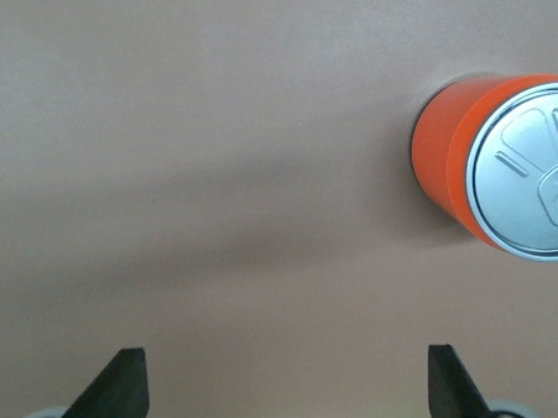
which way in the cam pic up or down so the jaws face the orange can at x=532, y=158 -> Up
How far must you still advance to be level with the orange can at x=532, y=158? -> Around 27 centimetres
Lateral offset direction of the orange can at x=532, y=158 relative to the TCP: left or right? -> Right
